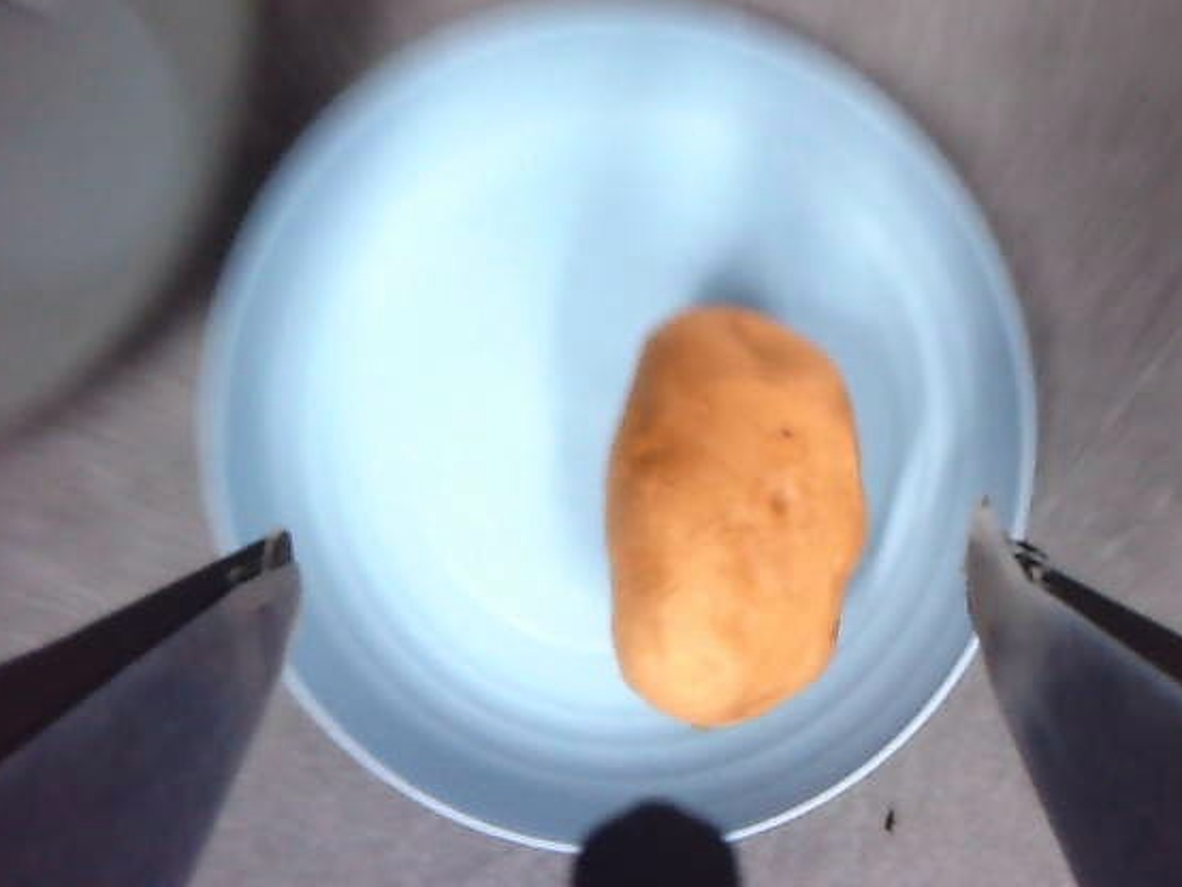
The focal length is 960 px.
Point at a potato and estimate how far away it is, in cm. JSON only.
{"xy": [737, 512], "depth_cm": 19.9}
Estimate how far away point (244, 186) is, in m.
0.26
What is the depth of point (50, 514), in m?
0.27
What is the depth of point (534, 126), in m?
0.25
